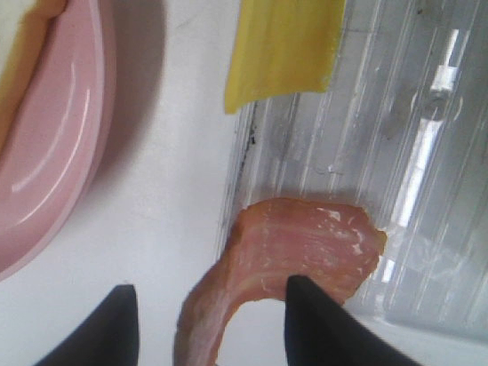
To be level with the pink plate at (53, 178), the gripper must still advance 8 centimeters.
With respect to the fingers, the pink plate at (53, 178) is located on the left.
